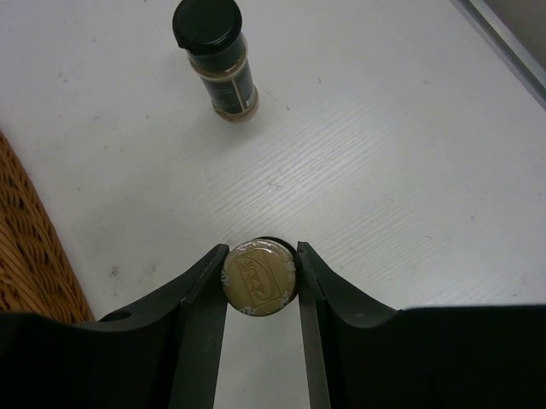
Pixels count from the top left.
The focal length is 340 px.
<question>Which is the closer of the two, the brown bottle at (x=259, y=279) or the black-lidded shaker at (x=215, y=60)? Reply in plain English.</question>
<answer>The brown bottle is closest.</answer>
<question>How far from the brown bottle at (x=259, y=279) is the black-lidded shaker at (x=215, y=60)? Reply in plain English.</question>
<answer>Roughly 14.5 cm.</answer>
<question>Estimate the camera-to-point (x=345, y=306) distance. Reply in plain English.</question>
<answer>I'd say 7.7 cm.</answer>
